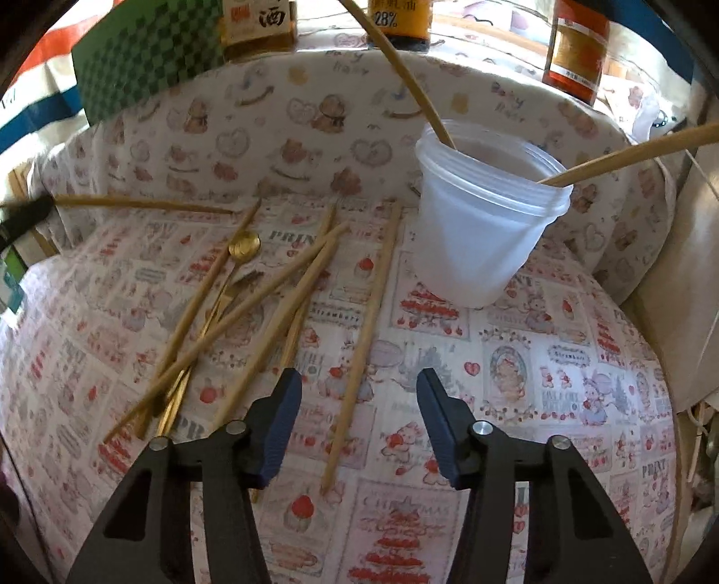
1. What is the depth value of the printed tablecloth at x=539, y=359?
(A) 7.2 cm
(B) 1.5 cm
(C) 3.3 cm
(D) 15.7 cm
D
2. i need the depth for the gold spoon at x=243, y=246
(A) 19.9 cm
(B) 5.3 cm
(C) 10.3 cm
A
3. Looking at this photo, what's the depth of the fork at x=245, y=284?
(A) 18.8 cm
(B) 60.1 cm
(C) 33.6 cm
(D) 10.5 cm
A
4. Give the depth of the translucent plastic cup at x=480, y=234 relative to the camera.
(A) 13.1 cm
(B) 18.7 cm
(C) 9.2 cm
A
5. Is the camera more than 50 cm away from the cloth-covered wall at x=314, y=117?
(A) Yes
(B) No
B
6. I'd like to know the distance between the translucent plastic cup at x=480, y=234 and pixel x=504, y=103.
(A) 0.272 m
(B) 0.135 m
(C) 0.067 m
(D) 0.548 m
B
